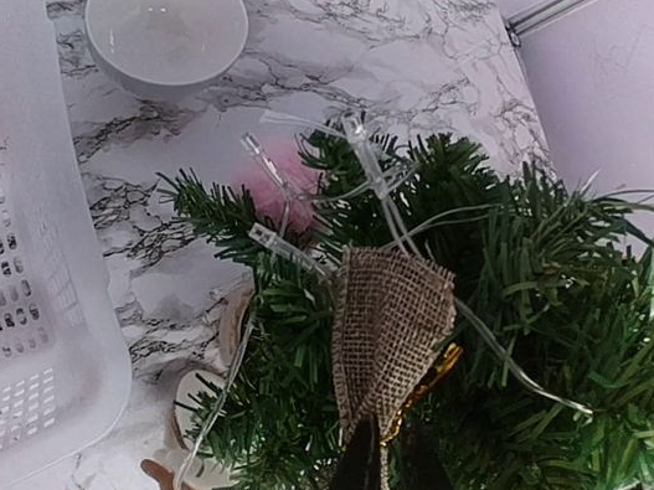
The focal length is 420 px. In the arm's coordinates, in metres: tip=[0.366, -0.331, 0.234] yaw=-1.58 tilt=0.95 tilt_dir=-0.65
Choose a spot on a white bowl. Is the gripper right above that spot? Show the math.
White bowl: at (165, 19)
Spot straight below the gripper: (324, 417)
Error right in the picture ≈ -0.061 m
Error up in the picture ≈ 0.248 m
Picture right, in the arm's axes = (cos(yaw), sin(yaw)) = (cos(-1.58), sin(-1.58)) = (-0.009, -1.000)
Picture up, in the arm's axes = (-sin(yaw), cos(yaw)) = (1.000, -0.009)
Move = error right × picture right + error up × picture up = -0.061 × (-0.009, -1.000) + 0.248 × (1.000, -0.009) = (0.249, 0.059) m
Goal = tip + move = (0.366, -0.331) + (0.249, 0.059) = (0.615, -0.272) m
Distance to move = √(0.249² + 0.059²) = 0.256 m
Lined up (within 0.02 m)? 0.256 ≥ 0.02, so no
